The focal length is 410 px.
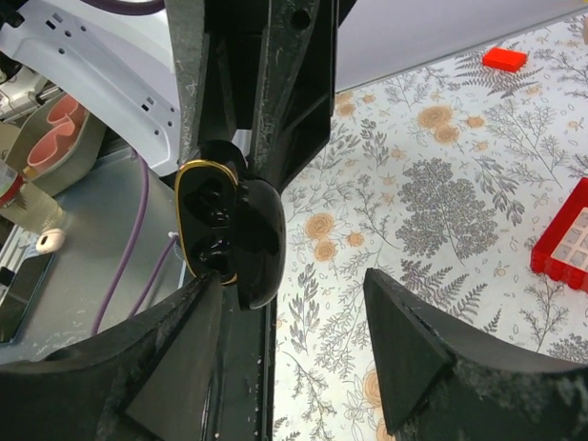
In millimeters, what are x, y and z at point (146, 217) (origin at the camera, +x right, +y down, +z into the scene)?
(-244, -5, 679)

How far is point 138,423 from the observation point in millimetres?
71

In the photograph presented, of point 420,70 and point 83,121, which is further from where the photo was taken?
point 83,121

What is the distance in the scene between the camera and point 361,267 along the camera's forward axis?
18.41 inches

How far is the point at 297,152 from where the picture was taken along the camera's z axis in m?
0.20

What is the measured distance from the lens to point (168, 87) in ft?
1.67

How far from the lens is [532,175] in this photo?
0.45 meters

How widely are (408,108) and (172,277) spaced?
41.3cm

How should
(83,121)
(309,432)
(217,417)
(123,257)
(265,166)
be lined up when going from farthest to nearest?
(83,121)
(123,257)
(217,417)
(309,432)
(265,166)

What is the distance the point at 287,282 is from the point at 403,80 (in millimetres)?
367

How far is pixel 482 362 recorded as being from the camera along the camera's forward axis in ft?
0.21

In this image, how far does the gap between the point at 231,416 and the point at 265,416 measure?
3.9 centimetres

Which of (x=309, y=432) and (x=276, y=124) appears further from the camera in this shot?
(x=309, y=432)

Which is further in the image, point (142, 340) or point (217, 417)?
point (217, 417)

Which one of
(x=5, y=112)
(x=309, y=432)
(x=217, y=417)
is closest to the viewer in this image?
(x=309, y=432)

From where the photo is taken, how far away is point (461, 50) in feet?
2.07

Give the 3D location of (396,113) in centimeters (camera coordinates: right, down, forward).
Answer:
(14.8, -15.4, 59.6)

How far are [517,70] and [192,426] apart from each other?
0.61m

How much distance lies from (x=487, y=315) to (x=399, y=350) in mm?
328

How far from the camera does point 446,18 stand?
0.67 meters

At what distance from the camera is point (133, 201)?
725mm

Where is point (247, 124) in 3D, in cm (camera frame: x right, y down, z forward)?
(-2.0, -4.1, 17.8)

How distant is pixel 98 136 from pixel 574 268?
846 mm
